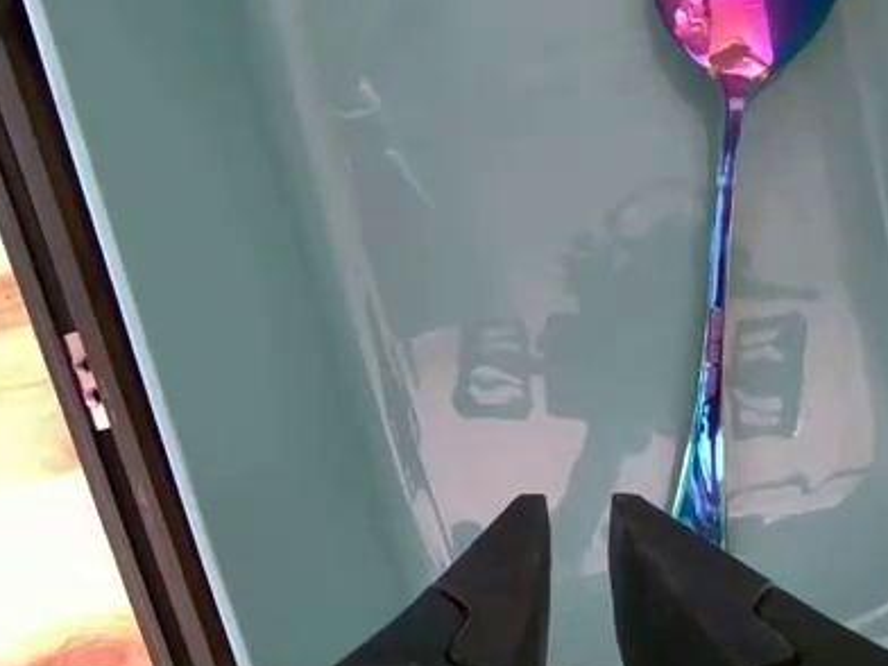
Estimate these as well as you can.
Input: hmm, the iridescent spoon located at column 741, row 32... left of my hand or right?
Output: right
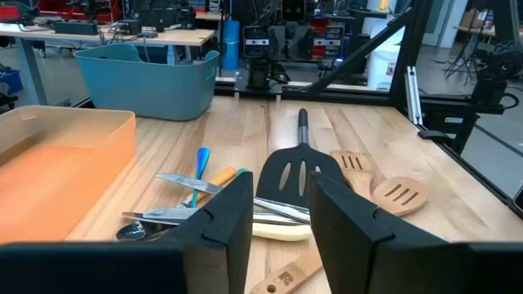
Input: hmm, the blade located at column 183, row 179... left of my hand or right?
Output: left
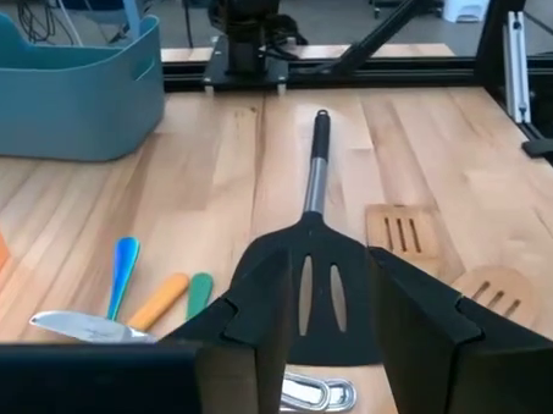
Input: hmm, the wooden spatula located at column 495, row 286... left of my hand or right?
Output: right
